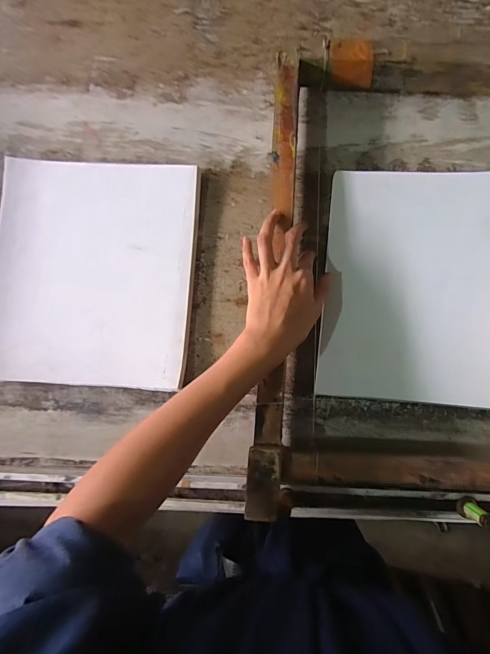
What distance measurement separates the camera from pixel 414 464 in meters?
0.322

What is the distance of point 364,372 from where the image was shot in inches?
15.37

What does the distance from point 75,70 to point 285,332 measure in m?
0.465

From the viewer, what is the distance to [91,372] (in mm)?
437

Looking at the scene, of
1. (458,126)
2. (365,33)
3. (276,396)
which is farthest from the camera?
(365,33)

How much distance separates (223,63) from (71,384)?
17.84 inches

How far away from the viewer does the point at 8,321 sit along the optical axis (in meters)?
0.460

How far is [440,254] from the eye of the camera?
1.238 ft

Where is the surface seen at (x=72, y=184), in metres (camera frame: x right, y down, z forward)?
(-0.201, -0.169, 0.485)

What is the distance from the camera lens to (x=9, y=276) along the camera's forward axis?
470 mm

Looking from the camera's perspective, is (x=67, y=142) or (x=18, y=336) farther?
(x=67, y=142)

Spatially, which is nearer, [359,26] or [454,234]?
[454,234]

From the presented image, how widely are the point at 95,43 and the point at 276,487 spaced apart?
0.606 metres

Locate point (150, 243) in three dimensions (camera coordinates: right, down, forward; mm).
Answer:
(-104, -96, 456)

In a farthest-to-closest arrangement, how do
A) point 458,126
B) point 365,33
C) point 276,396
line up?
point 365,33, point 458,126, point 276,396

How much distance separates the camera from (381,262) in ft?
1.295

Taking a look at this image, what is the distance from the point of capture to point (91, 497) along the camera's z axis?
0.272m

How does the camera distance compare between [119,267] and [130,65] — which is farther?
[130,65]

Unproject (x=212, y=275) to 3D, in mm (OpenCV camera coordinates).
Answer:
(-32, -59, 448)

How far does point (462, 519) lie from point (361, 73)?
1.727 ft

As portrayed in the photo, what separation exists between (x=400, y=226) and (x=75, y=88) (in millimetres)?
458

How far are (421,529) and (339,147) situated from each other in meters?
1.182

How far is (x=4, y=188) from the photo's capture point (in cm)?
49.5
